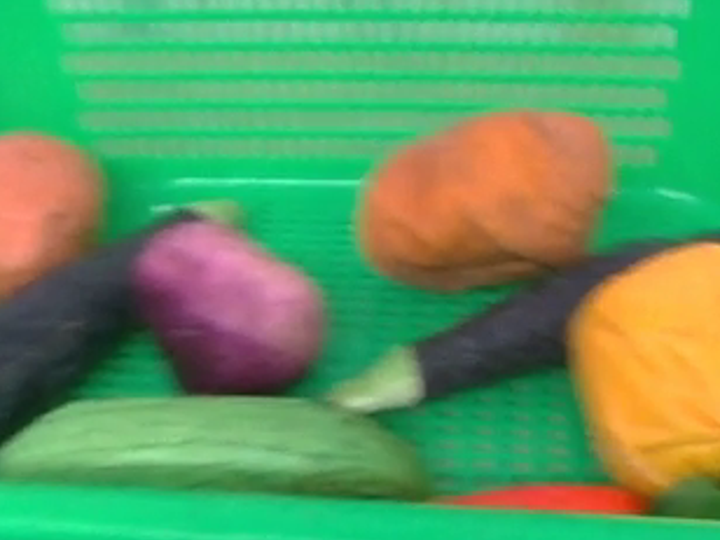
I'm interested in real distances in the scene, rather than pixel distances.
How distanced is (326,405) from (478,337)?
0.181 ft

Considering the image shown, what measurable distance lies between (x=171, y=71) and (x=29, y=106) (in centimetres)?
6.1

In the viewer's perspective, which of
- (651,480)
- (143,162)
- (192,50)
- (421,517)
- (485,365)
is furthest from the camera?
(143,162)

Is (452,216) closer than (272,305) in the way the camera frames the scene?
No

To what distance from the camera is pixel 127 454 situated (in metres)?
0.261

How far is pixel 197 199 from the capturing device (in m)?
0.406

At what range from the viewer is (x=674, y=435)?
0.231 meters

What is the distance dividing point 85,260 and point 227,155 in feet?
0.322

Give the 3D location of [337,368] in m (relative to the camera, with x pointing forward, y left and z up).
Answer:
(0.323, 0.008, -0.035)

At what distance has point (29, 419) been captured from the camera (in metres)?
0.303

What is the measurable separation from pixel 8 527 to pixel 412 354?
5.79 inches

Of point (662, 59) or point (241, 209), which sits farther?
point (241, 209)

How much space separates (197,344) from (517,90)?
6.74 inches

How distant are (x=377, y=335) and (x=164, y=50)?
0.486 feet

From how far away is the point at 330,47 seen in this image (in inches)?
14.64

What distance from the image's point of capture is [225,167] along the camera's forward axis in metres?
0.405

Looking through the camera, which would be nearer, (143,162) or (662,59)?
(662,59)

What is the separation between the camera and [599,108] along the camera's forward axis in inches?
14.58

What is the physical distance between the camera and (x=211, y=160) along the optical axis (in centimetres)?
40.5

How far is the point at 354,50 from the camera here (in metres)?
0.371

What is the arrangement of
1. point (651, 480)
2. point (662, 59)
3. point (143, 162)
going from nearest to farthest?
point (651, 480) → point (662, 59) → point (143, 162)

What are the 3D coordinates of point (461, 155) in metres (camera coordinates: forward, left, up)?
(0.307, -0.034, 0.037)

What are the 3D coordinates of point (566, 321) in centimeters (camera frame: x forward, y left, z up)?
(29.5, -6.7, -1.7)
